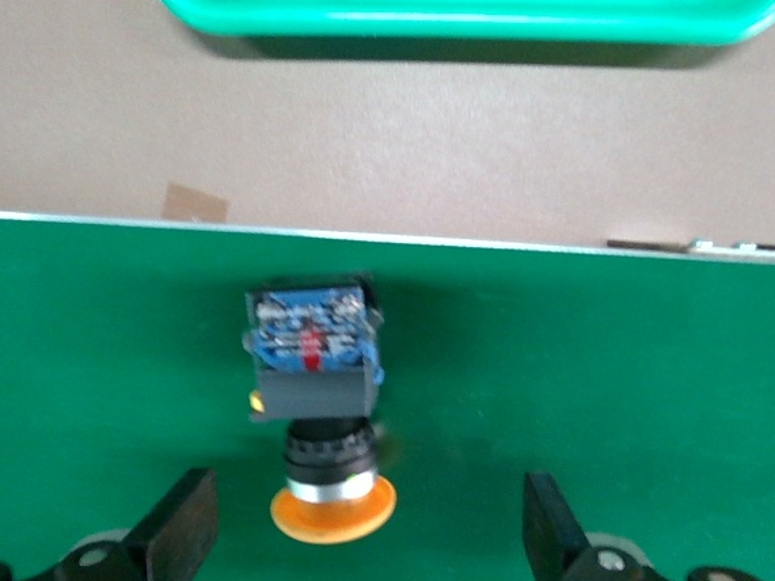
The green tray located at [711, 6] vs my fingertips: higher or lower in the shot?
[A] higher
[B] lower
A
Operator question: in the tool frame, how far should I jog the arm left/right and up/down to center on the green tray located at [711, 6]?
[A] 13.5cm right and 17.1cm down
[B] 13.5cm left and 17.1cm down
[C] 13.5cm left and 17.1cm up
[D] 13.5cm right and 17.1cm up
D
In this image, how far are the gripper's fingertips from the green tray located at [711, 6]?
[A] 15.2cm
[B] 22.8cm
B
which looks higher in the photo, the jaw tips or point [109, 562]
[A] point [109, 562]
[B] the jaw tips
B
